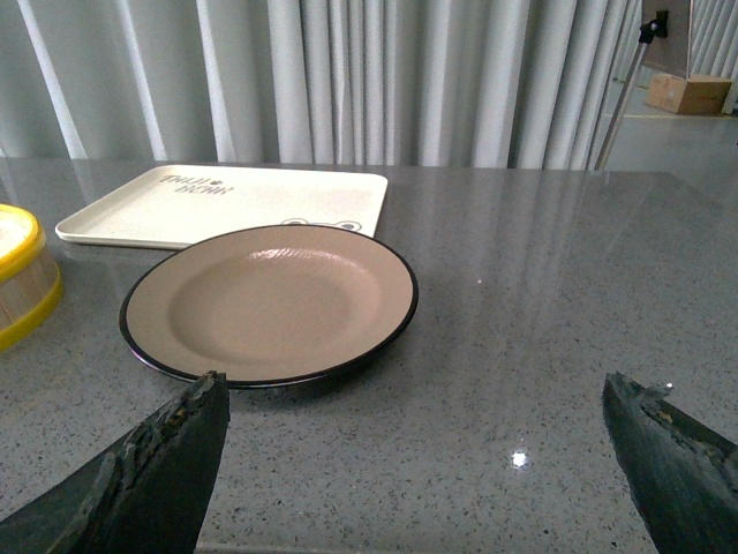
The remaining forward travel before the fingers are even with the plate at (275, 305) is 25.5 centimeters.
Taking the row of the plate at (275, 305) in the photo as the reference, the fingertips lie below it.
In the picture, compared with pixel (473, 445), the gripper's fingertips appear higher.
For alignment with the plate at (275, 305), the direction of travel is left.
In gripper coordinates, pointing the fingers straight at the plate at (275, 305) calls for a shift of 9.0 centimeters left and 14.4 centimeters down.
